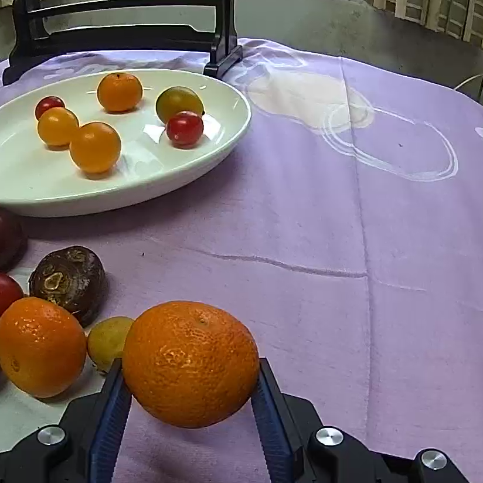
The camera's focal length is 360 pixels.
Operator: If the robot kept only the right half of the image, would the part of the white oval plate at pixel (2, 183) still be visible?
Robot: No
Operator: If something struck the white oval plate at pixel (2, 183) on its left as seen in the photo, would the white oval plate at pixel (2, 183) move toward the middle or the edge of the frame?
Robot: The middle
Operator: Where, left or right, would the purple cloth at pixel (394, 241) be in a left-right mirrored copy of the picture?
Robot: Left
